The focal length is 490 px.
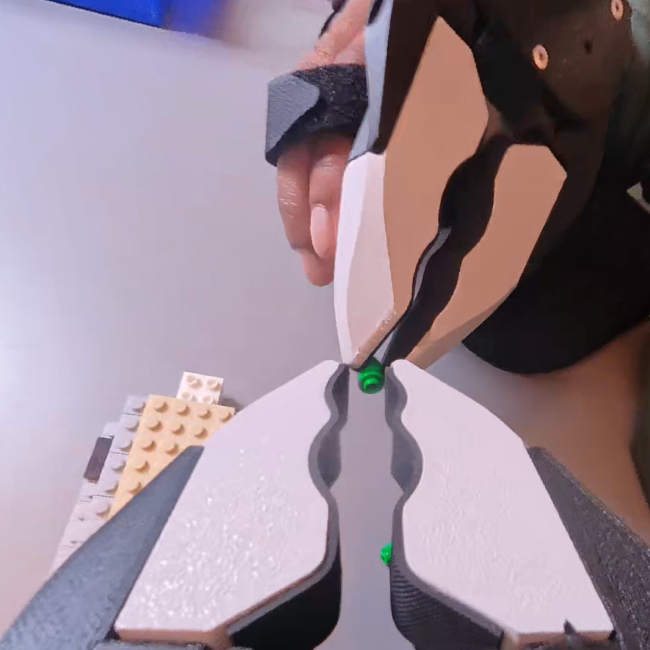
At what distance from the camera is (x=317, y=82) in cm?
15.4

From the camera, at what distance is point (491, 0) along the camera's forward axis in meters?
0.143

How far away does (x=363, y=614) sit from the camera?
0.168 m

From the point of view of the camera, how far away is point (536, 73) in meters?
0.152

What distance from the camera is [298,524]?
0.245ft

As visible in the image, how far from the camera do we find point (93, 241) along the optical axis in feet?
0.859

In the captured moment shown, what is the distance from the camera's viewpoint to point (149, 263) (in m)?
0.259

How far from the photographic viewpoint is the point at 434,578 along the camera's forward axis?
0.064 m

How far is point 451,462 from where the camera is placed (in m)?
0.087
